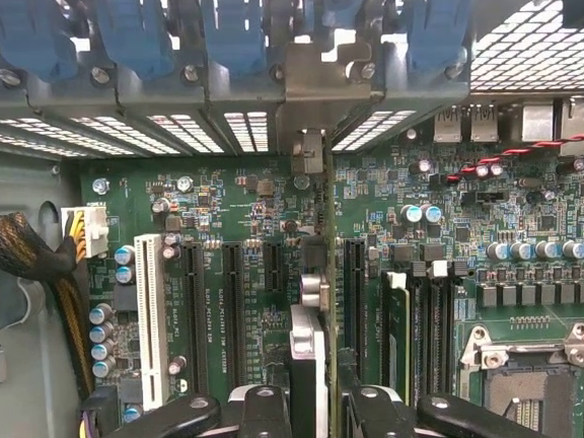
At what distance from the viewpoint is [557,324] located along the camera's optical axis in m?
0.21

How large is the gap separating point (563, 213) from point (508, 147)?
5.1 centimetres

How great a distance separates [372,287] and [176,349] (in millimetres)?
106

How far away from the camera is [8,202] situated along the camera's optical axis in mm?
155

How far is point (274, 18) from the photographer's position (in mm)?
90

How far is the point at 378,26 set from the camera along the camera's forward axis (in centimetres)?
9.2

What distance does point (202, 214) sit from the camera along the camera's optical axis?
7.93 inches

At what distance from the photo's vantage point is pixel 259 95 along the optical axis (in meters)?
0.09

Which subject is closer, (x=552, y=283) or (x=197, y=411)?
(x=197, y=411)

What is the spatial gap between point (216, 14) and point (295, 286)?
0.15 m

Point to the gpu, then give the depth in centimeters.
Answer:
[308, 350], 13.4 centimeters

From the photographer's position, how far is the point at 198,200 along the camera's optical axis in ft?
0.66

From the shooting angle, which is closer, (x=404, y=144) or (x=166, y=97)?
(x=166, y=97)

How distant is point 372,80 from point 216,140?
2.96 inches

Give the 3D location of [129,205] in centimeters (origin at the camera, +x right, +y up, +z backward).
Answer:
(-8.2, 0.7, -20.0)

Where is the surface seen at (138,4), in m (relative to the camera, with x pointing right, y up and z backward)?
(-0.029, 0.040, -0.075)

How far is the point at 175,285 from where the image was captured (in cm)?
20.1

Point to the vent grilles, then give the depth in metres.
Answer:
(543, 46), 0.120 metres
